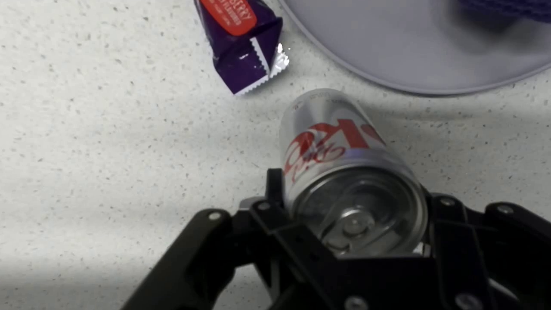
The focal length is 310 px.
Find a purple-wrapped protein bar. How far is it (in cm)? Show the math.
Pixel: (240, 55)
Opposite edges: (211, 49), (282, 27)
Size in pixels = √((282 - 211)² + (49 - 27)²) = 74 px
True size ≈ 4.1 cm
Depth = focal length · true size / size in pixels = 310 · 4.1 / 74 = 17.2 cm
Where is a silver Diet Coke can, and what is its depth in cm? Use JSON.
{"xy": [327, 138], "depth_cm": 14.4}
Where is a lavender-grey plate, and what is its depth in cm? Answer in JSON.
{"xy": [387, 52], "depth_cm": 19.7}
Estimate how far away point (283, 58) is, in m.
0.18
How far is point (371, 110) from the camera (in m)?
0.22
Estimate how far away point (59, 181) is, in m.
0.23
